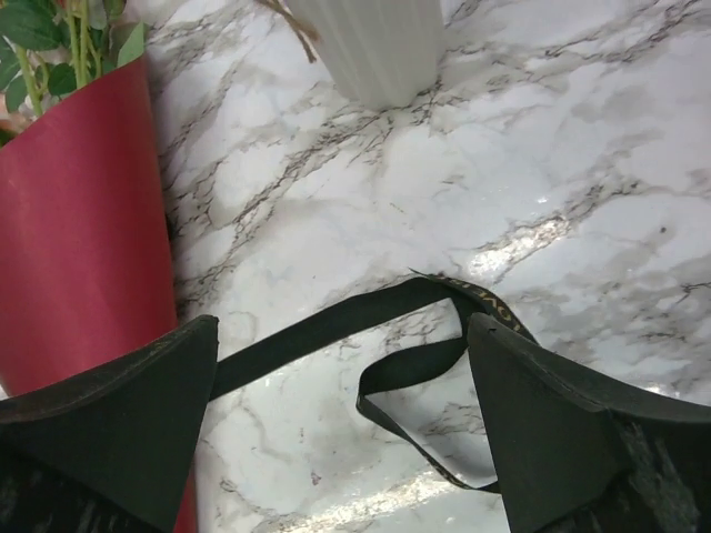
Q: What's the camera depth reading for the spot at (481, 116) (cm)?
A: 28.9cm, roughly.
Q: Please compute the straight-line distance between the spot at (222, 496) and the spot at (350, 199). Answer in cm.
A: 23.1cm or so.
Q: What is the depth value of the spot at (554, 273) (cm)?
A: Maybe 26.5cm.
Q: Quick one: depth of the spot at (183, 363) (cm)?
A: The depth is 12.1cm.
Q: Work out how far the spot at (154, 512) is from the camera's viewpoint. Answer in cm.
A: Somewhere near 10.3cm.
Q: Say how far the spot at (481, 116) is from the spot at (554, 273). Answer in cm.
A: The distance is about 11.4cm.
